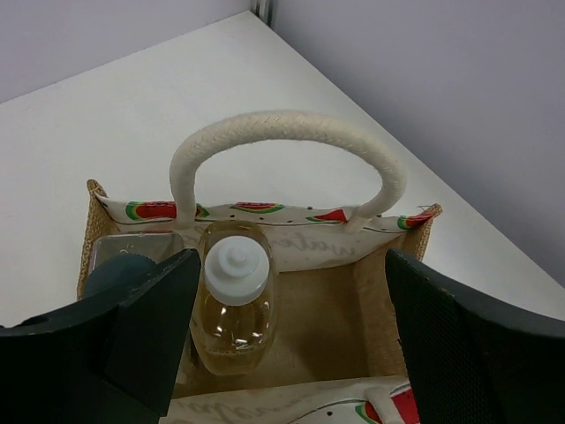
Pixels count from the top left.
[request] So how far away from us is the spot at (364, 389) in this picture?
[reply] Its depth is about 0.198 meters.
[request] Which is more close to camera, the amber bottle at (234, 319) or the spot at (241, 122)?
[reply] The spot at (241, 122) is the nearer one.
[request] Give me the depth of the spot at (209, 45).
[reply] That's 0.487 meters.
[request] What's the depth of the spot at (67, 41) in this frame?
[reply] Roughly 0.389 meters from the viewpoint.
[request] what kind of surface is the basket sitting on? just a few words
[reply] a plain white tabletop
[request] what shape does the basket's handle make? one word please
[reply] arch
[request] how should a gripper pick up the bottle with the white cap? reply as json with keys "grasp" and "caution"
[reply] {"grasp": "close the jaws around the cap or upper body from above and lift straight up", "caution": "keep clear of the basket handle and the item next to it"}
